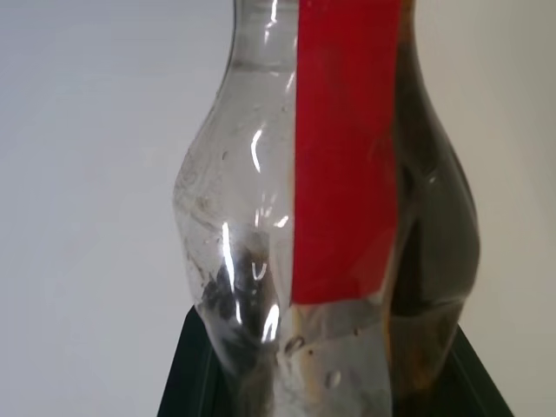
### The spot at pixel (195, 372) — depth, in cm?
about 6.4 cm

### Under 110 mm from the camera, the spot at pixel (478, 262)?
no

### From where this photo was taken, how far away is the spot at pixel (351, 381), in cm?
about 6.0 cm

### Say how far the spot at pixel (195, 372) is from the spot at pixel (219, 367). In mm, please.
about 4 mm

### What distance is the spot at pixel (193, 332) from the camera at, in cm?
about 7.0 cm

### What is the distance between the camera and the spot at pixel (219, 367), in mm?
about 64 mm

